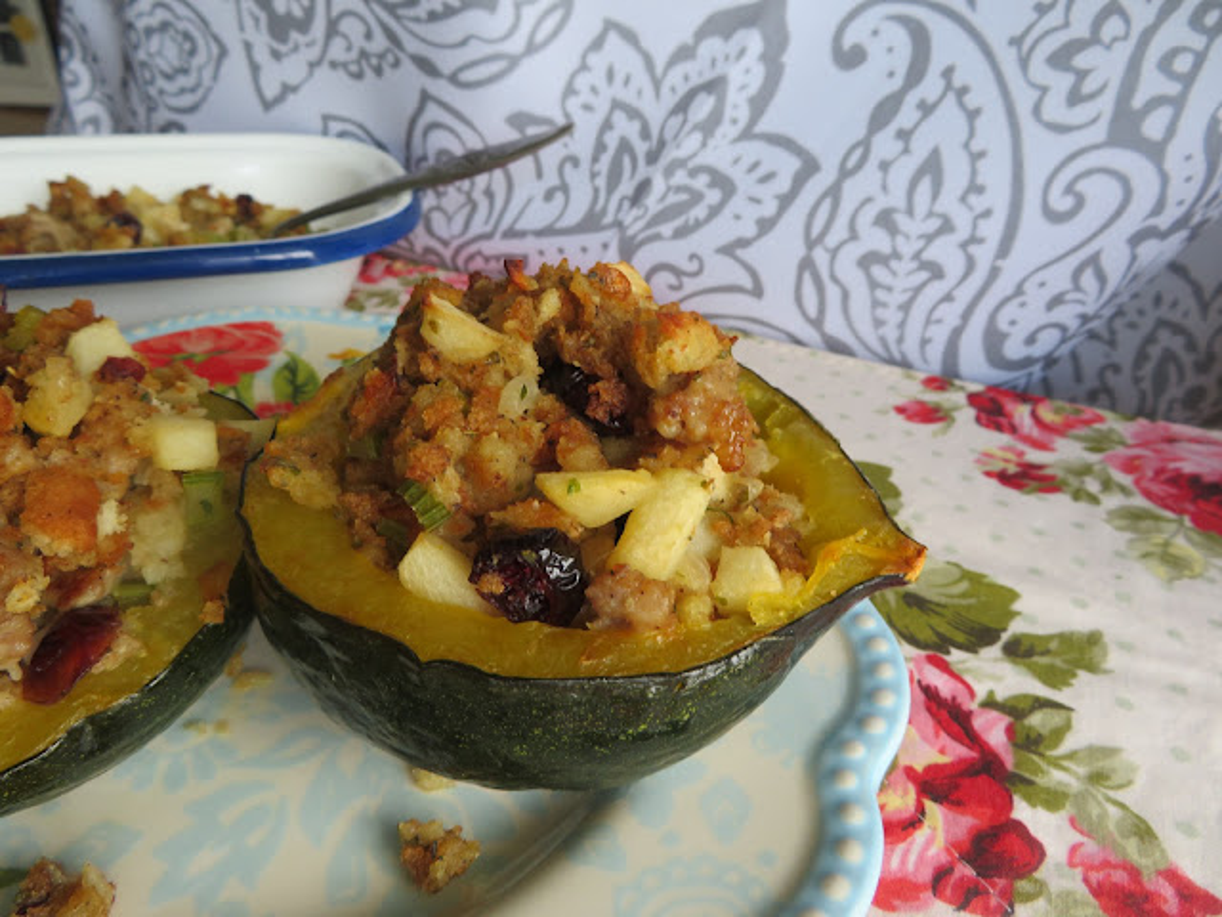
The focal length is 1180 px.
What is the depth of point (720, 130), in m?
0.462
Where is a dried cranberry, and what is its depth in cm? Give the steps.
Position in the image: (531, 575)
Edges: (474, 562), (585, 591)
Size in pixels = √((585 − 474)² + (591 − 562)²) = 115 px
Actual size ≈ 2.0 cm
Distance from the camera = focal length × actual size / size in pixels = 1180 × 2.0 / 115 = 20.5 cm
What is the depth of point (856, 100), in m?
0.441
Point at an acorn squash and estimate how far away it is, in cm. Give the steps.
Position in the image: (543, 665)
Edges: (285, 654), (915, 574)
Size in pixels = √((915 − 285)² + (654 − 574)²) = 635 px
Actual size ≈ 11.4 cm
Distance from the camera = focal length × actual size / size in pixels = 1180 × 11.4 / 635 = 21.2 cm
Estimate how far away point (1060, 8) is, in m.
0.400
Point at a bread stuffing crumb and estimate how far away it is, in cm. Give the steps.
Position in the image: (434, 853)
Edges: (400, 839), (468, 866)
Size in pixels = √((468 − 400)² + (866 − 839)²) = 73 px
Actual size ≈ 1.4 cm
Distance from the camera = focal length × actual size / size in pixels = 1180 × 1.4 / 73 = 22.6 cm
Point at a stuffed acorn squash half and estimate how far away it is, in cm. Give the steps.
Position in the image: (556, 532)
Edges: (247, 543), (923, 549)
Size in pixels = √((923 − 247)² + (549 − 543)²) = 676 px
Actual size ≈ 12.5 cm
Distance from the camera = focal length × actual size / size in pixels = 1180 × 12.5 / 676 = 21.8 cm
